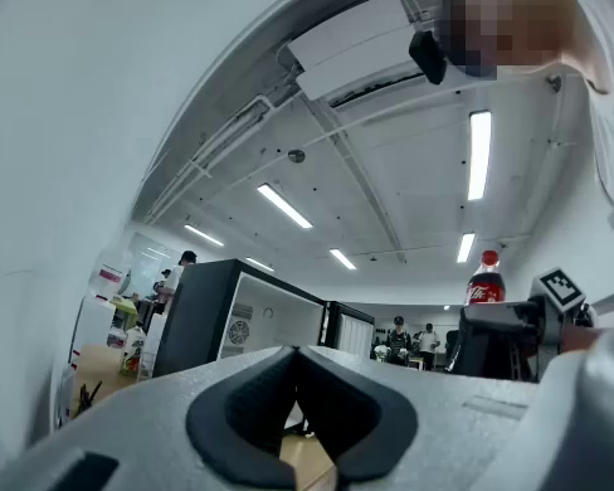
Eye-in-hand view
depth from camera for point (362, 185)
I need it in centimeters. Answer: about 308.2 centimeters
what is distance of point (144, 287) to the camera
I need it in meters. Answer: about 3.991 meters
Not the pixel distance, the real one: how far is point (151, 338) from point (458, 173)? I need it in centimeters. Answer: about 381.9 centimeters
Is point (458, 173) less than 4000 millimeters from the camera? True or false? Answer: true
